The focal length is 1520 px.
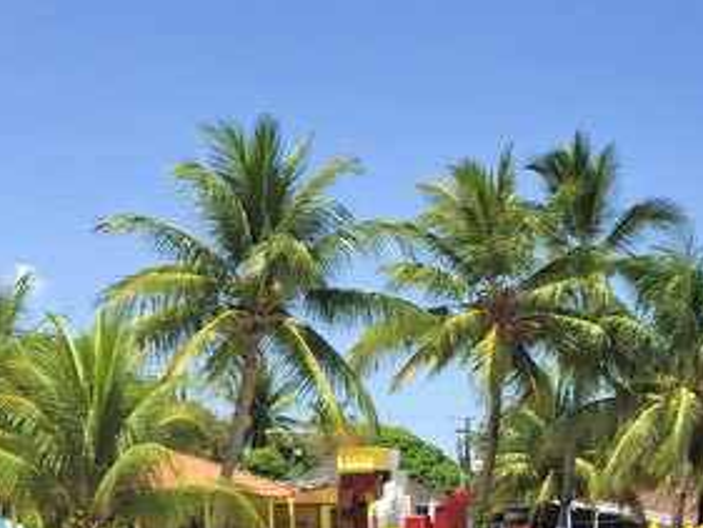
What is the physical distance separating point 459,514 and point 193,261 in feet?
58.6

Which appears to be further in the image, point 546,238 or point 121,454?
point 546,238

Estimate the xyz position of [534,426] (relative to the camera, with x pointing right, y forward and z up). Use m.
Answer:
(5.10, 44.34, -4.60)

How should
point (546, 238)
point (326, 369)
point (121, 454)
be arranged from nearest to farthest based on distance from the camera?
point (121, 454), point (326, 369), point (546, 238)

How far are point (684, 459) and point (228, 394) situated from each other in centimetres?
1150

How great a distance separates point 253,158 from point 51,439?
6.62m

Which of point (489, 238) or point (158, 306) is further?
point (489, 238)

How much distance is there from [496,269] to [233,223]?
718 centimetres

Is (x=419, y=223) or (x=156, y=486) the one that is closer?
(x=156, y=486)

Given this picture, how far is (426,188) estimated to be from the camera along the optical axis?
33269 millimetres

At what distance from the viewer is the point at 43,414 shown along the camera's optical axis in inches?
914

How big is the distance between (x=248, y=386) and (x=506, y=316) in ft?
22.9

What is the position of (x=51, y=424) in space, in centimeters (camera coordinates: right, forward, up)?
(-462, 2323, -248)

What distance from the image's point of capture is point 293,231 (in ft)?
88.8

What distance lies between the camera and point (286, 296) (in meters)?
27.3

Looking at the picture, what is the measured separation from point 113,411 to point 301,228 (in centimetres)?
532

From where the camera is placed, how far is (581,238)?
36116 mm

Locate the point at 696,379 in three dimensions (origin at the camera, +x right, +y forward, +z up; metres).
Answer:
(7.96, 37.06, -2.68)

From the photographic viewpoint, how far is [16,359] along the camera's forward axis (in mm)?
24435

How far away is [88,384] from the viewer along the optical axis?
2360 cm

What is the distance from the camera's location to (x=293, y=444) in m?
62.6

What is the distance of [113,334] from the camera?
24.0 metres

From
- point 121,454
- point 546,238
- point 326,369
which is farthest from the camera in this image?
point 546,238
